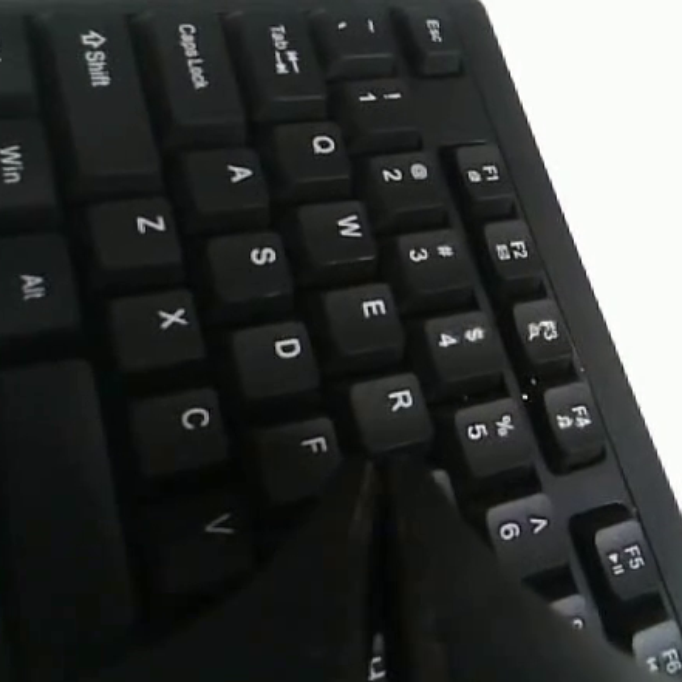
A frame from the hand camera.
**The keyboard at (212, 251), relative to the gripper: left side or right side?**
left

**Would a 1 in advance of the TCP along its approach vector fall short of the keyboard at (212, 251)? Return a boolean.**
true

